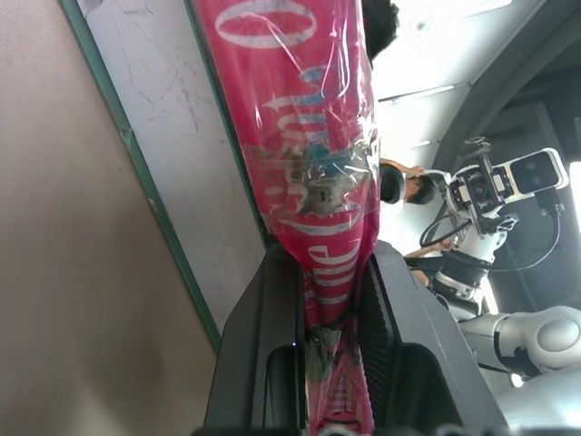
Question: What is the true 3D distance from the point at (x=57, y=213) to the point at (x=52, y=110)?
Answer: 2.5 centimeters

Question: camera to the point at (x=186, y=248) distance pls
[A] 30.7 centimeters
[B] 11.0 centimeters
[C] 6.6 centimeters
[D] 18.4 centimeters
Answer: B

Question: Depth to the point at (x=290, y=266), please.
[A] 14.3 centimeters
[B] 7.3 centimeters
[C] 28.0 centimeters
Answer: B

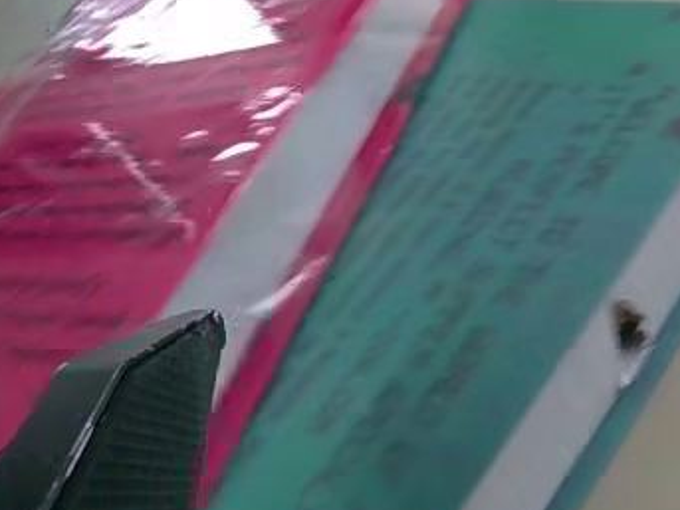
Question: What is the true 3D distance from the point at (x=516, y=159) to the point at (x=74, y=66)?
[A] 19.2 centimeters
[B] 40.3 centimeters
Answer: A

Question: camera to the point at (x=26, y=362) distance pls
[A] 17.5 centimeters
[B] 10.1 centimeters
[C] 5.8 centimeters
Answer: A

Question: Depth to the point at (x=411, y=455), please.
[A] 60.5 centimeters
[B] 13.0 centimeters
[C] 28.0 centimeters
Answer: B

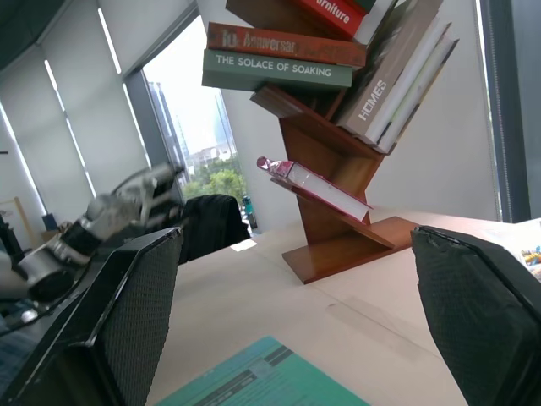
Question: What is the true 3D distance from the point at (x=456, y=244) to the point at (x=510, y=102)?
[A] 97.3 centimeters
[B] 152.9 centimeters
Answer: A

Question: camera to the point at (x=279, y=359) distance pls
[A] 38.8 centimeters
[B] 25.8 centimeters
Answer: A

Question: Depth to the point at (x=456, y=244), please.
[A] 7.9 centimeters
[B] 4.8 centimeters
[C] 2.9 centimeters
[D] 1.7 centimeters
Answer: A

